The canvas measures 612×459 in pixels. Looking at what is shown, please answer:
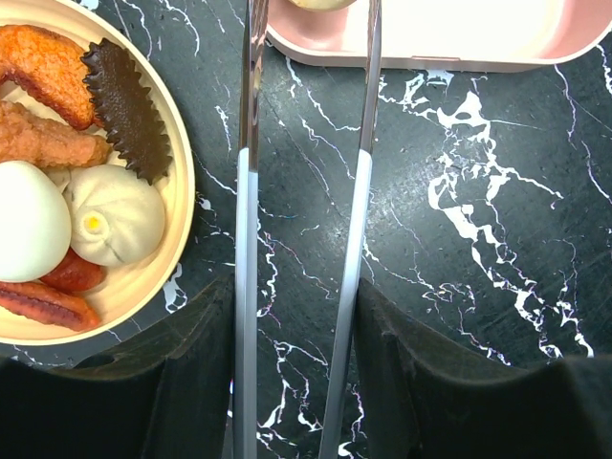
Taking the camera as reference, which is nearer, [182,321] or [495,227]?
[182,321]

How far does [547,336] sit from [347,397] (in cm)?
15.1

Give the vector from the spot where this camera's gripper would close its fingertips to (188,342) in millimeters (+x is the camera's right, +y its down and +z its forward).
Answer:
(-20, 4, -64)

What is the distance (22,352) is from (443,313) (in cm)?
28.9

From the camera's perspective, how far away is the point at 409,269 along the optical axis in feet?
0.913

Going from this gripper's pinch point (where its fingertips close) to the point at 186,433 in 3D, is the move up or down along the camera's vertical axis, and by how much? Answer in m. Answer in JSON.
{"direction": "down", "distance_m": 0.021}

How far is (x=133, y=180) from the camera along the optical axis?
0.229 m

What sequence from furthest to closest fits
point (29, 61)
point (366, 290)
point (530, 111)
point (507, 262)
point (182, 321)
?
point (507, 262) → point (530, 111) → point (29, 61) → point (366, 290) → point (182, 321)

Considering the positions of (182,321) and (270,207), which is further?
(270,207)

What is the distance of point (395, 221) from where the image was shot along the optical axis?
0.270m

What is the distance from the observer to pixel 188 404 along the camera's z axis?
82 mm

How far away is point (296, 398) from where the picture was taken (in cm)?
29.6

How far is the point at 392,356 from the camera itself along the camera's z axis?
0.277ft

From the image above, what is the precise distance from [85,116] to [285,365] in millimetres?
201

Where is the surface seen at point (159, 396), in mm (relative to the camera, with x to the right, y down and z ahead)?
(-24, 27, 65)

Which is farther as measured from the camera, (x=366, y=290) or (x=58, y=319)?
(x=58, y=319)

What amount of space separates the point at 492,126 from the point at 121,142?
219 mm

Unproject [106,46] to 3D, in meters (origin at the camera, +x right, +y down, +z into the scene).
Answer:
(-0.097, -0.089, 0.200)

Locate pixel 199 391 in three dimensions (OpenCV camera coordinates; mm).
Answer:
(-24, 36, 90)

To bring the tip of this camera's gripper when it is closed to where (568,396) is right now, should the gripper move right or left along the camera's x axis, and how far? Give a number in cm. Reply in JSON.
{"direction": "right", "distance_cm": 2.7}

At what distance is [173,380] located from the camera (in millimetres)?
73

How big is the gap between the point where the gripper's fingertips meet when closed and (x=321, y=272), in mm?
127

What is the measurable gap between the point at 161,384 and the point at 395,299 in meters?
0.234

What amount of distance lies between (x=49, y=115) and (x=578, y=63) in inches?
12.47

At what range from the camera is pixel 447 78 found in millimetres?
252

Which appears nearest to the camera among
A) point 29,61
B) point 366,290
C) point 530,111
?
point 366,290

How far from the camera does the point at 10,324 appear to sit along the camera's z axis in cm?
24.8
